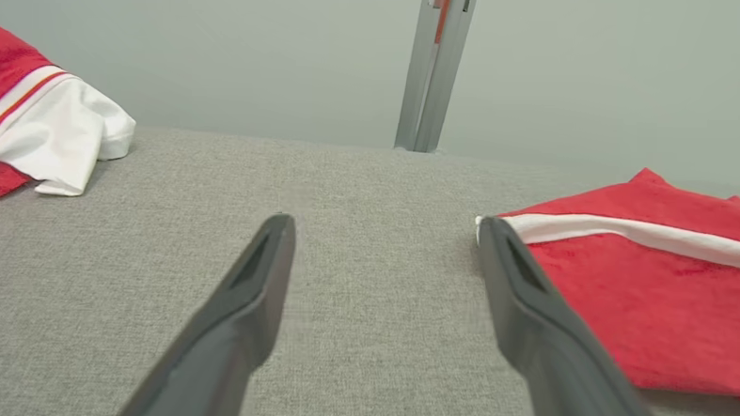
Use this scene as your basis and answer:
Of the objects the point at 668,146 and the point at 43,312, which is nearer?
the point at 43,312

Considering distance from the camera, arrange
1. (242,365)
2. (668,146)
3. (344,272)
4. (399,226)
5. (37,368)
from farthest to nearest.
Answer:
1. (668,146)
2. (399,226)
3. (344,272)
4. (37,368)
5. (242,365)

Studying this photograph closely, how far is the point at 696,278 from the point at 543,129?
0.570m

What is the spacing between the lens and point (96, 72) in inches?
25.38

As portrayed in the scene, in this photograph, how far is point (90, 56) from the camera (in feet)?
2.072

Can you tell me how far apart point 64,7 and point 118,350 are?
0.578 meters

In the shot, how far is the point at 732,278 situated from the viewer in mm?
260

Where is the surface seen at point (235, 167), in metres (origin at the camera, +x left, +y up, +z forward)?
(0.109, 0.033, 0.376)

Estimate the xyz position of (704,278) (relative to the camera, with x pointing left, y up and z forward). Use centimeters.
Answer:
(-19.4, -4.1, 26.1)

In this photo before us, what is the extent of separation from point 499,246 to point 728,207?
0.272 meters

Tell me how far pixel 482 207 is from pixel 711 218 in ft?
0.497

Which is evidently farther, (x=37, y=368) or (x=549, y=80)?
(x=549, y=80)

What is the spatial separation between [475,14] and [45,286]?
2.073 feet

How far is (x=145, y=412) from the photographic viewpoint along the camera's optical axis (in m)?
0.061

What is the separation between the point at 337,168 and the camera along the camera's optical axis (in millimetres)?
400

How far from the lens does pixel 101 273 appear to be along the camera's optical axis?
0.254 meters

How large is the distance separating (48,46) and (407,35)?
499mm

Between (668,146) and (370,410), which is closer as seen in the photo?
(370,410)

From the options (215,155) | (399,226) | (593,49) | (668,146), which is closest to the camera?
(399,226)

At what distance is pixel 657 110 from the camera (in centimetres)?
80.0

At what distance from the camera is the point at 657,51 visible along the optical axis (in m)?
0.740

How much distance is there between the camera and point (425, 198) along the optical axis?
37.3cm

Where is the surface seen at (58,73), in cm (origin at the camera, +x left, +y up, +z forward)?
(23.0, 10.0, 33.6)
